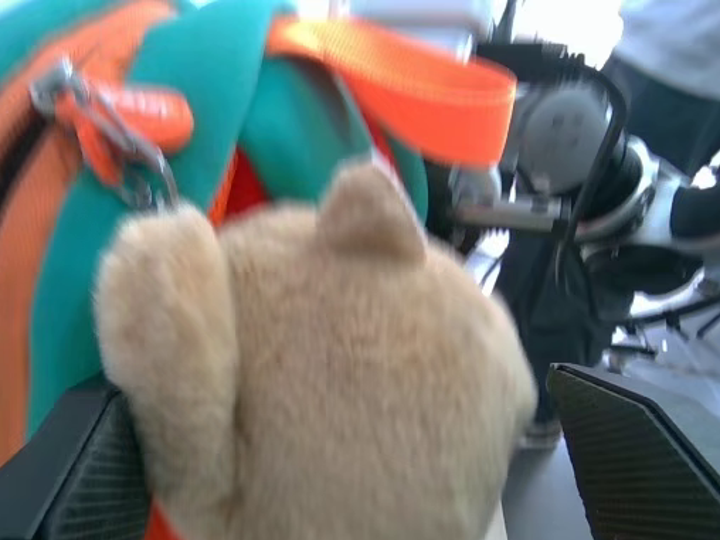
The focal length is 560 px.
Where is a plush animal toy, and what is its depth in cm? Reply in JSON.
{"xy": [326, 427], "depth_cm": 8.1}
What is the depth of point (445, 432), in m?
0.082
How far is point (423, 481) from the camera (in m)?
0.080
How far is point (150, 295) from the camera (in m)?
0.074
